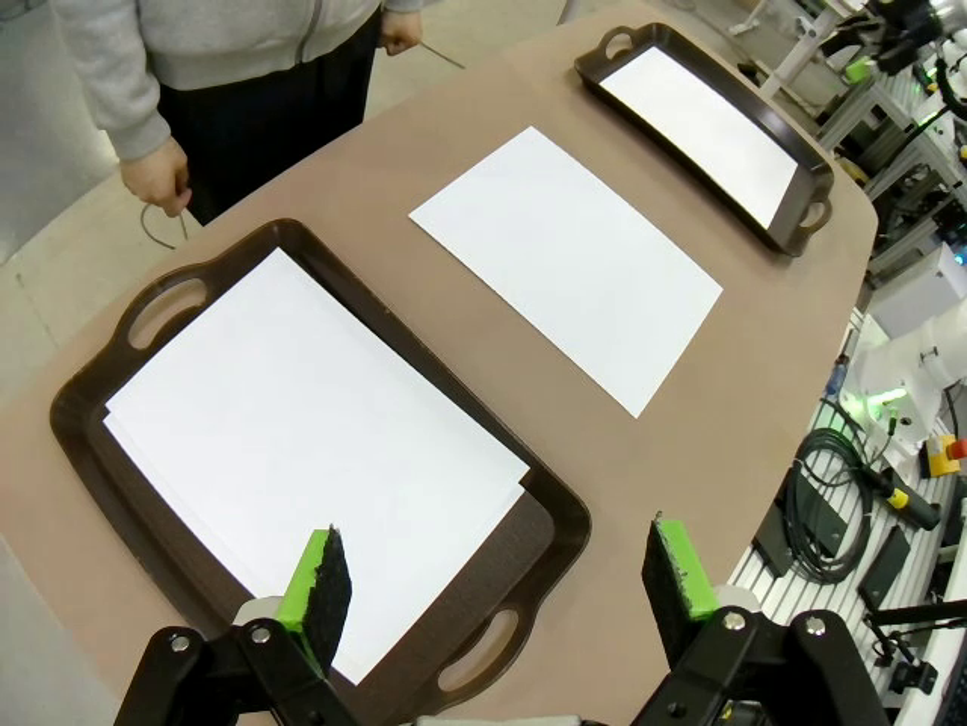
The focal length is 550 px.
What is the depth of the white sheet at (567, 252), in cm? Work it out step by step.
Physical span ≈ 29.6 cm
Opposite edges: (472, 168), (681, 354)
Span in pixels = √((681 − 472)² + (354 − 168)²) = 280 px
Distance from the camera = focal length × physical span ÷ span in pixels = 550 × 29.6 ÷ 280 = 58.1 cm
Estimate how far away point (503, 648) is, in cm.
38.1
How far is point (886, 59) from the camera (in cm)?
44.0
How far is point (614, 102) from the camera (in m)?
0.625
